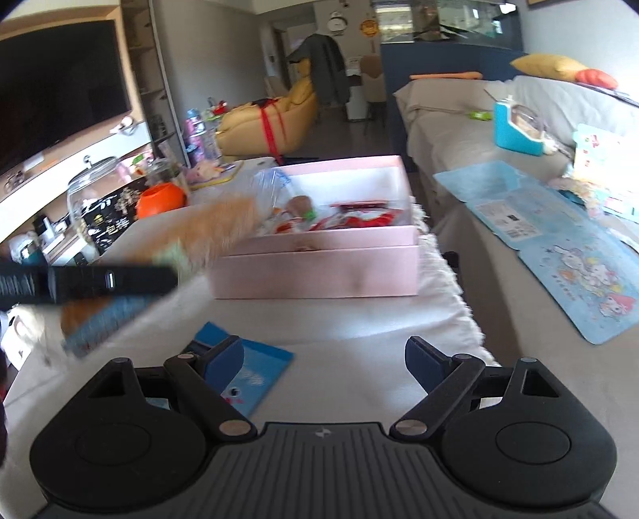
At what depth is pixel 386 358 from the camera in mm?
202

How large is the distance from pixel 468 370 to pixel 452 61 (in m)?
1.94

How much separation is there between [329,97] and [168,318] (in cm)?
182.3

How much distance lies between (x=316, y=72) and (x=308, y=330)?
6.084ft

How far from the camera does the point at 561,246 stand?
36.7 centimetres

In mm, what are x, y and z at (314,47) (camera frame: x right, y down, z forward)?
(-36, -1322, 1518)

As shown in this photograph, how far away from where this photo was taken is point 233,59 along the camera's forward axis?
11.810 ft

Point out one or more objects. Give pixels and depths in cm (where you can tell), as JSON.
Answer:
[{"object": "blue snack packet", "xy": [255, 376], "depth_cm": 20.7}, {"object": "orange bowl", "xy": [161, 200], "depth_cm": 68.6}, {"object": "grey sofa", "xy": [460, 132], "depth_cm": 101.3}, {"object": "pink box", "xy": [319, 272], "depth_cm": 24.9}, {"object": "glass jar", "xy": [89, 188]}]

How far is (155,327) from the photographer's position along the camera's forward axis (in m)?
0.27

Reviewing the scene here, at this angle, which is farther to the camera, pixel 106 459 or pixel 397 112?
pixel 397 112

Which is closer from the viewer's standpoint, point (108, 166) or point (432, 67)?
point (108, 166)

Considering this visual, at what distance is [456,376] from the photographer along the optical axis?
0.07 metres

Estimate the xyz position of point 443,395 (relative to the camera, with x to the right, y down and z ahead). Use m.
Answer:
(0.031, 0.034, 0.065)

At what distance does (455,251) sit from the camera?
638mm

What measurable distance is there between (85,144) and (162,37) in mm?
1687

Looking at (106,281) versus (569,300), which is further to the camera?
(569,300)

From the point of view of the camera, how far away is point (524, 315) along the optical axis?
0.31 meters

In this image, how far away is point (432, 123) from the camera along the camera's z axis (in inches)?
48.08
